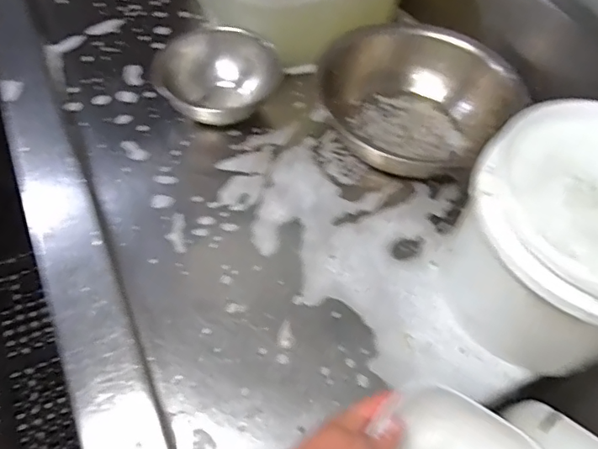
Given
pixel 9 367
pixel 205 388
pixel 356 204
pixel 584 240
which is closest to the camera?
pixel 584 240

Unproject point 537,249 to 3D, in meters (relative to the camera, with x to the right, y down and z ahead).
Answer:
(0.198, 0.020, 0.456)

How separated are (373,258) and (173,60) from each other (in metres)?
0.39

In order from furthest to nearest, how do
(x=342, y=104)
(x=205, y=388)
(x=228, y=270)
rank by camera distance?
(x=342, y=104), (x=228, y=270), (x=205, y=388)

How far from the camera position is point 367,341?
59.1 centimetres

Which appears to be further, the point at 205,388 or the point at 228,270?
the point at 228,270

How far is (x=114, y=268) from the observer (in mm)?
587

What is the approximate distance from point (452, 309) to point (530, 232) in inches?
7.02

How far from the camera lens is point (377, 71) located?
75.0 centimetres

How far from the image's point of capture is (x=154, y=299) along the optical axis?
577mm

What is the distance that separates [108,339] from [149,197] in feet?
0.65

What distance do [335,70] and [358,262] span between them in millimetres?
286

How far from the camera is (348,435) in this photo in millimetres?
438

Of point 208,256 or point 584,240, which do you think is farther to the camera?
point 208,256

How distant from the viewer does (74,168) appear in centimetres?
65.9

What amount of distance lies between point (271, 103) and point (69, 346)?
1.495 feet

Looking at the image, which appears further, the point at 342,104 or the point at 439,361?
the point at 342,104

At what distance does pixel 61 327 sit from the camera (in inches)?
21.25

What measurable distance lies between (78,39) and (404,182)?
1.859ft

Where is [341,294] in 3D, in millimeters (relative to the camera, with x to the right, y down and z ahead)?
(49, 81, 619)

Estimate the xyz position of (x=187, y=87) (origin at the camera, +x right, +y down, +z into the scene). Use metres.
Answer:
(-0.162, -0.200, 0.741)

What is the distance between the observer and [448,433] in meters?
0.48

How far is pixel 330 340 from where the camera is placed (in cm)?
58.7
